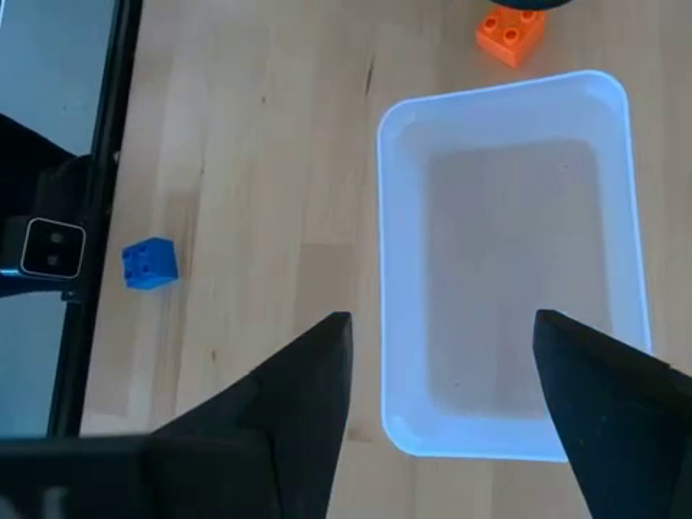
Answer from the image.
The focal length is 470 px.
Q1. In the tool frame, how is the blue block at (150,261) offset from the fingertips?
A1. left: 20.3cm; down: 6.9cm; forward: 23.2cm

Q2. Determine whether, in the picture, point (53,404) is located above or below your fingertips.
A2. below

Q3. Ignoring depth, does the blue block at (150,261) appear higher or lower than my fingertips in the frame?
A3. higher

